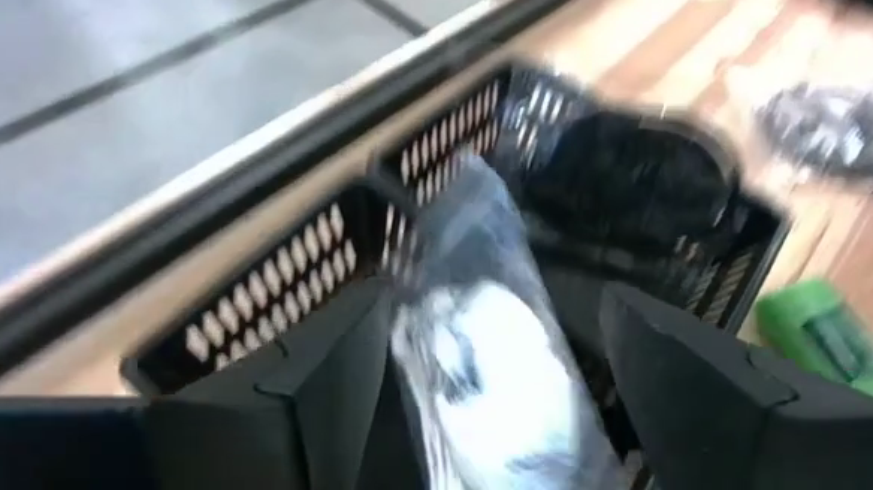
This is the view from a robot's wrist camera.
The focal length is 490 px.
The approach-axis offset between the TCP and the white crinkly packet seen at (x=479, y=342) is 4.9 cm.
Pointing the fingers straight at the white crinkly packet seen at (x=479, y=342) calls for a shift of 0.1 cm left and 4.2 cm down.
